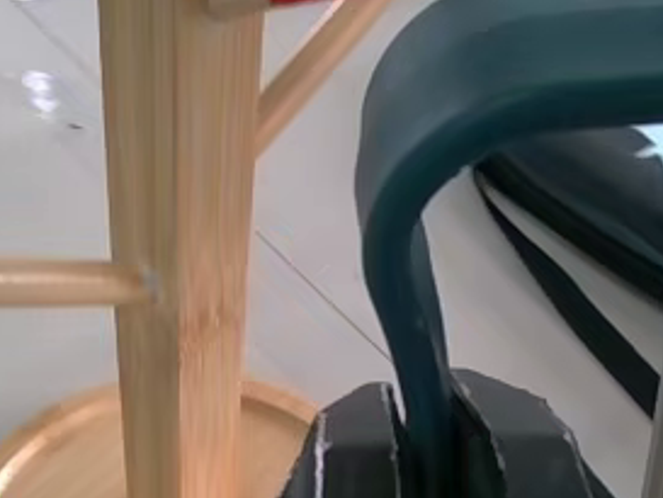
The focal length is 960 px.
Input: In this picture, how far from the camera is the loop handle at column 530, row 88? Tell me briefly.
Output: About 6.5 cm.
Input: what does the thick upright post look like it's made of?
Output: it looks like it's made of pale wood or bamboo.
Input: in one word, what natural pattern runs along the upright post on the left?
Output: grain
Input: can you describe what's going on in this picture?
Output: a dark gripper at the bottom is around a dark teal, curved strap-like loop. to the left there's a light-coloured frame with an upright post and rods, plus a round tray-like surface at the bottom. the floor behind is pale with thin seams, and something dark with a black strap sits at the right.
